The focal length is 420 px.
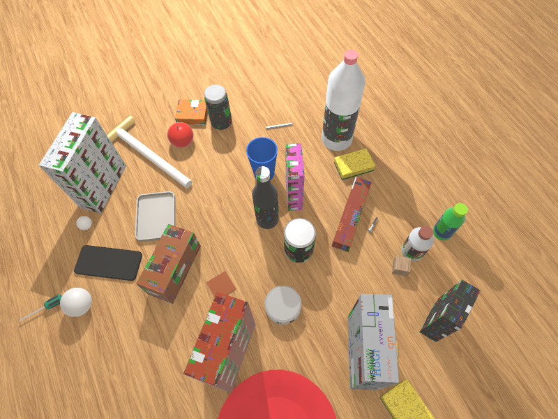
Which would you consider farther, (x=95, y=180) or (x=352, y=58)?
(x=95, y=180)

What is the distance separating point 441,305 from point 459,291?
0.243ft

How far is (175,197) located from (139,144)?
0.193 metres

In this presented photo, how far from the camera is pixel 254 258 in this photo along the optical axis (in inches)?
41.80

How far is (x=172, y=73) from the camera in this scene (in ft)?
4.397

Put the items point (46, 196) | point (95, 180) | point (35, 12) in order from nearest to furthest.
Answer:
point (95, 180)
point (46, 196)
point (35, 12)

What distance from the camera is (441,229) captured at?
3.388 feet

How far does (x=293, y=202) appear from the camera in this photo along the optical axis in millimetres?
1075

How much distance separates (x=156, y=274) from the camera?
95.5cm

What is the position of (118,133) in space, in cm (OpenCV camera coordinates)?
(-45.7, -21.6, 121.3)

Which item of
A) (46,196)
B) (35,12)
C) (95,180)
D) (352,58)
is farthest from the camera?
(35,12)

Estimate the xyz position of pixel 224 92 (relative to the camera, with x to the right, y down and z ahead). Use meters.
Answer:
(-0.147, -0.313, 1.136)

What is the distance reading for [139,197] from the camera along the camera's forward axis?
3.726ft

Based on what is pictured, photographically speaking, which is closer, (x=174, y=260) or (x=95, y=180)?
(x=174, y=260)

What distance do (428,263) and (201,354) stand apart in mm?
595

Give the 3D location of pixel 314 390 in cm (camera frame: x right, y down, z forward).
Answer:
(7.5, 38.7, 90.7)

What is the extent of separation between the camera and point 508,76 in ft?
4.286

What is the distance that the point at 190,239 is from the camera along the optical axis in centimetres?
99.2

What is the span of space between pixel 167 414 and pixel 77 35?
1224mm

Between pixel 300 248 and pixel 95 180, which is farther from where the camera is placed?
pixel 95 180

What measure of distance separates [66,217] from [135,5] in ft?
2.685

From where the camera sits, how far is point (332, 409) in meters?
0.888

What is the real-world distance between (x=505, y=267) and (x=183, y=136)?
0.891 m
